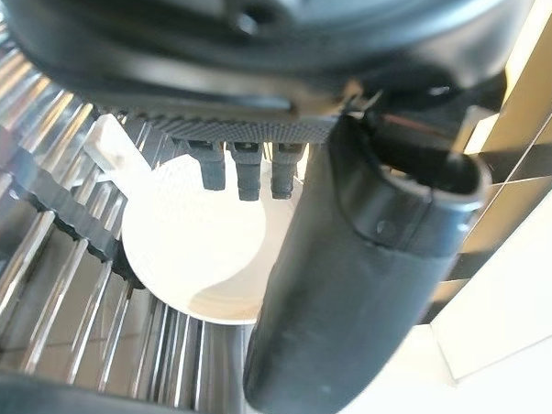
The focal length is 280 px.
How far into the scene is the point at (x=323, y=126), counting from the camera?
6.2 cm
If I'm looking through this camera, how far away is the point at (x=351, y=357)?
7.0 cm
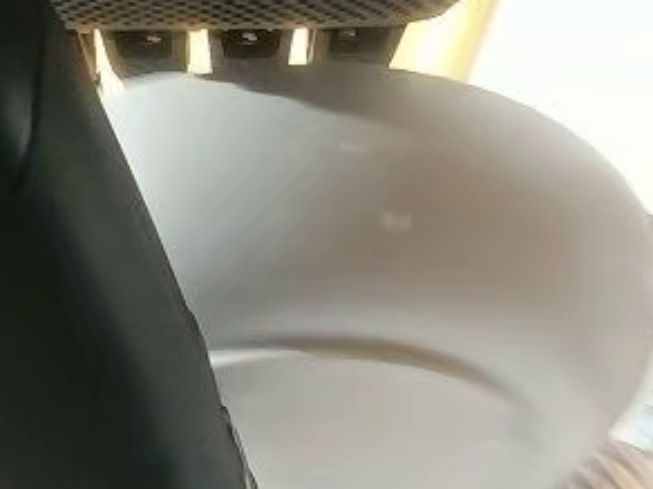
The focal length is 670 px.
How far into the scene is the point at (x=155, y=94), counting from the camera?
11.5 cm
If I'm looking through this camera, how far away is the point at (x=580, y=181)?
13.1 cm
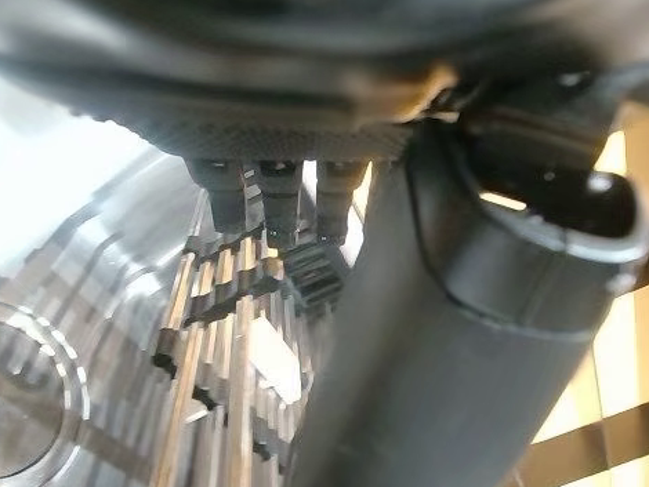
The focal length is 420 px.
How far into the scene is the point at (x=477, y=409), counting from the camera?
5.6 cm
If I'm looking through this camera, how far away is the point at (x=442, y=62)?
5.2 cm
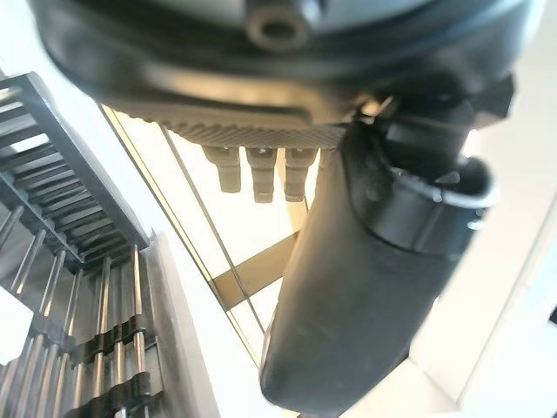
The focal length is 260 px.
How far into the scene is the point at (x=357, y=260), counting from the camera?
5.6 cm
If I'm looking through this camera, how far away is the point at (x=456, y=50)?
4.5 cm
